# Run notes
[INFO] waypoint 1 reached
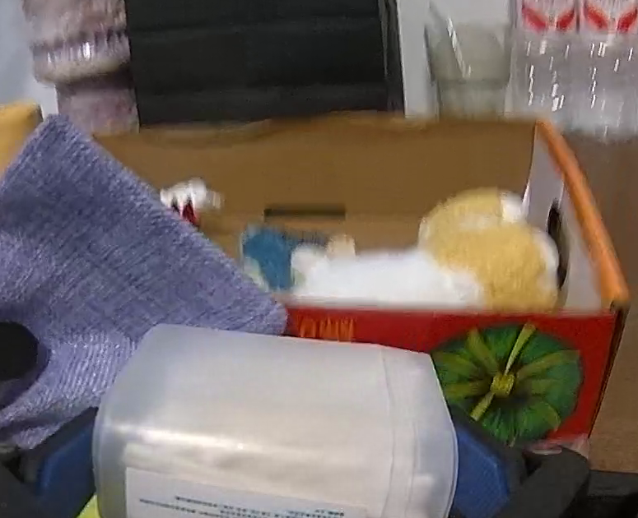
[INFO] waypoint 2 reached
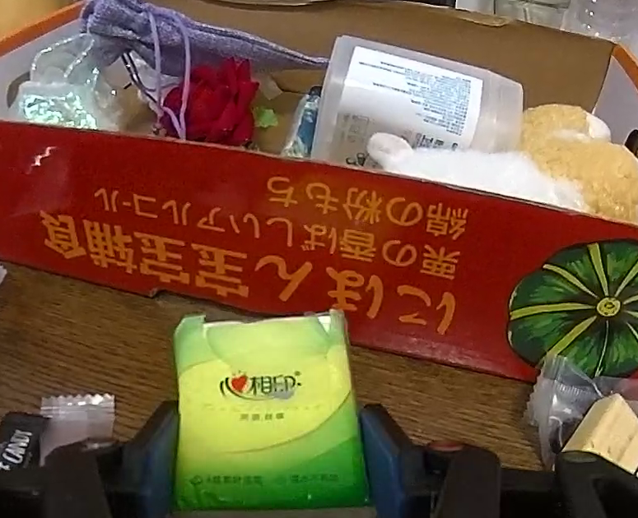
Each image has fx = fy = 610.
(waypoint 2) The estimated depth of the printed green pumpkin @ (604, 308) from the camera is 17.6 centimeters.
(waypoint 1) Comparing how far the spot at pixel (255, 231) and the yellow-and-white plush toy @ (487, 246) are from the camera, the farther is the spot at pixel (255, 231).
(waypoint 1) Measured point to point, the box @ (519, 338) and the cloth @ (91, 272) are 13.8 centimeters apart.
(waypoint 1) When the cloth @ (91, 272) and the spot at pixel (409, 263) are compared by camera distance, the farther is the spot at pixel (409, 263).
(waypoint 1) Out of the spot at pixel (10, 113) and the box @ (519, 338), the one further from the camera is the spot at pixel (10, 113).
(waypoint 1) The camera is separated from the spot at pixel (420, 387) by 12.2 centimeters.
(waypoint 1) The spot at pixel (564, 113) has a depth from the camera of 56.6 centimeters.
